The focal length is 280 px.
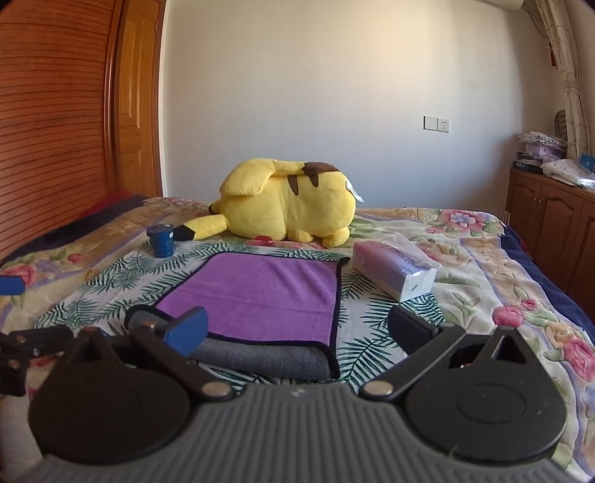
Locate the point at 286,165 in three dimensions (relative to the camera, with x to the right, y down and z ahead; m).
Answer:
(-0.036, -0.216, 0.738)

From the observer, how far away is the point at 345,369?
30.8cm

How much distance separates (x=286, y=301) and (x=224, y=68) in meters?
1.78

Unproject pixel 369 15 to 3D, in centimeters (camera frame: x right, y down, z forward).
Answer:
(44.8, -145.8, 125.3)

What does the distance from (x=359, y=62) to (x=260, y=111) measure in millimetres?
714

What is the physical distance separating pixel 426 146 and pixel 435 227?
2.999 feet

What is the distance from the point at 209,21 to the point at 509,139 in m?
2.23

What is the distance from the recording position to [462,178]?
59.76 inches

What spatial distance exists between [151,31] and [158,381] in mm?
2322

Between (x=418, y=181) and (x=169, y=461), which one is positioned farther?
(x=418, y=181)

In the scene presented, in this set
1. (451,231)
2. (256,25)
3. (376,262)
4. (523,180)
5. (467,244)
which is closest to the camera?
(376,262)

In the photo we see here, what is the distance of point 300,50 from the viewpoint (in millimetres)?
1435

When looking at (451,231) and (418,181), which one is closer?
(451,231)

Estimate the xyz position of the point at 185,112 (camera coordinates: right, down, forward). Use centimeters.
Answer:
(-82.5, -96.0, 171.4)

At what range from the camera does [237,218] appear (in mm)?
730

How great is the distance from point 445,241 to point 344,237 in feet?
1.03

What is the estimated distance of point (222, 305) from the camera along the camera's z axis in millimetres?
423

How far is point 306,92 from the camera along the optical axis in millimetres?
1539

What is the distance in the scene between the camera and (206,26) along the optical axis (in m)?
1.44

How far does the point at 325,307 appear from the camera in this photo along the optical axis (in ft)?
1.41

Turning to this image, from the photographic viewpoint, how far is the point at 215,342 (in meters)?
0.33

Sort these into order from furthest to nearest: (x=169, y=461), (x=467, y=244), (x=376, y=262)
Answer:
(x=467, y=244)
(x=376, y=262)
(x=169, y=461)

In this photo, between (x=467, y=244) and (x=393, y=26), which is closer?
(x=467, y=244)
